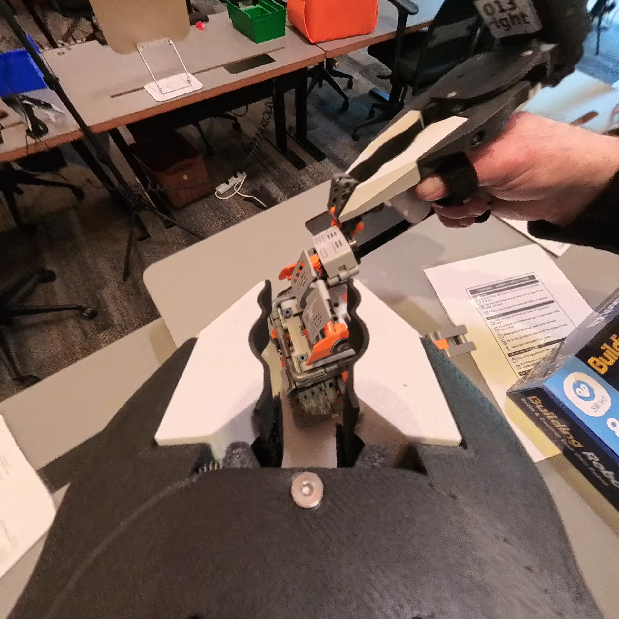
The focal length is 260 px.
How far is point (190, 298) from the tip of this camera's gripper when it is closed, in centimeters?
29.6

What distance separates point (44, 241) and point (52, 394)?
177.7 centimetres

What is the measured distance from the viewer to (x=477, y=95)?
0.557 feet

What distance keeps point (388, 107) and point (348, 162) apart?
0.631 metres

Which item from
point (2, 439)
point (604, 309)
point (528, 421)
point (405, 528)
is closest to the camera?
point (405, 528)

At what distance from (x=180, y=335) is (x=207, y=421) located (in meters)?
0.335

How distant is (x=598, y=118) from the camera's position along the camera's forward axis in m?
0.621

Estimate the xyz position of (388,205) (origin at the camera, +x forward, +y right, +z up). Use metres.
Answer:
(0.478, 0.146, 0.192)

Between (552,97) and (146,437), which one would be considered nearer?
(146,437)

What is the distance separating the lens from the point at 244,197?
6.002 feet

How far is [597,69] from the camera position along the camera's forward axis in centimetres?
271.8

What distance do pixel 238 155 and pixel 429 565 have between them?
7.975ft

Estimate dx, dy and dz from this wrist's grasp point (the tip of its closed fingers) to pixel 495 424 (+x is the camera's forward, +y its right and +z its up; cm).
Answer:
(-8.7, 4.6, -4.4)

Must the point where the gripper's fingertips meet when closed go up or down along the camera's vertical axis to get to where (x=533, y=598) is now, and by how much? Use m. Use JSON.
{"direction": "down", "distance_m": 0.057}

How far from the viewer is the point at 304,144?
2.067 m

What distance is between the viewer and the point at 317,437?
310 mm

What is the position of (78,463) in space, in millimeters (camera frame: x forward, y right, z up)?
(410, -364, -244)

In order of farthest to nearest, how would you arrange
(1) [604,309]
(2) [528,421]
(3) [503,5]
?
(1) [604,309] → (2) [528,421] → (3) [503,5]

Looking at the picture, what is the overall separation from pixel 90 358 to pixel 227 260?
329mm

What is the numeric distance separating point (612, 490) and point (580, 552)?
0.072 meters

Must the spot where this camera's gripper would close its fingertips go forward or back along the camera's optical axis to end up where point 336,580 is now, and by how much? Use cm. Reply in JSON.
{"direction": "back", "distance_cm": 11.3}

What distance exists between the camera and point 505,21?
0.561ft

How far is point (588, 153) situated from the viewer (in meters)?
0.179

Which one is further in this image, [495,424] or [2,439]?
[2,439]

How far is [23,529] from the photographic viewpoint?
373 millimetres

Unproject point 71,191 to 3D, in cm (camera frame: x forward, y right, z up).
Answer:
(181.9, -167.0, 82.3)

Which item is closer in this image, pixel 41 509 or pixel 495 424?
pixel 495 424
